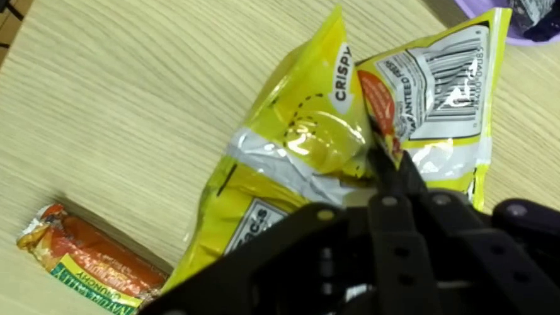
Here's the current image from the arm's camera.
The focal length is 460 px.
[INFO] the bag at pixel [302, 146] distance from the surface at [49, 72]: 24.1 centimeters
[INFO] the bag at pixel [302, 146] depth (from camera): 15.6 centimeters
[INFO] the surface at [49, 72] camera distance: 32.2 centimeters
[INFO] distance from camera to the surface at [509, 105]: 34.0 centimeters
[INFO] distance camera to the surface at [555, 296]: 8.0 centimeters
